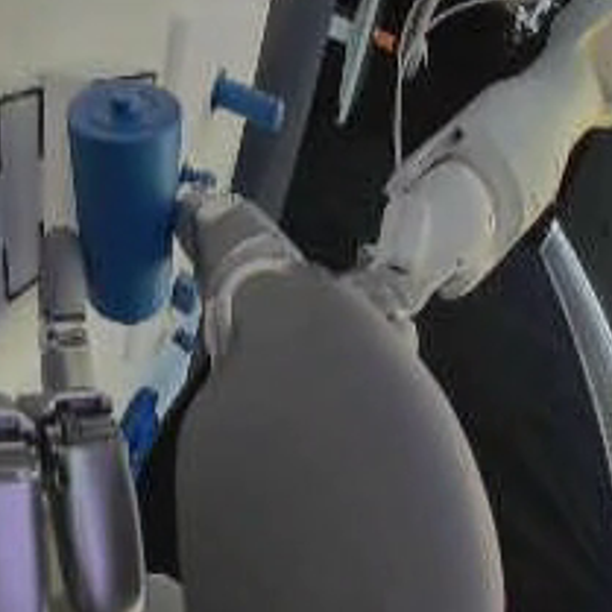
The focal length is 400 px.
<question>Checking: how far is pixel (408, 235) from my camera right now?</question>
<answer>356 mm</answer>
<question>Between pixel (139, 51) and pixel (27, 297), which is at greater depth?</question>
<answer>pixel (139, 51)</answer>
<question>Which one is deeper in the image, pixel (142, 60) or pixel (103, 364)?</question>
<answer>pixel (103, 364)</answer>
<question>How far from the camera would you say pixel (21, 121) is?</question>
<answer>88 mm</answer>
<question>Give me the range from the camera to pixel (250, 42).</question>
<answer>276 mm</answer>
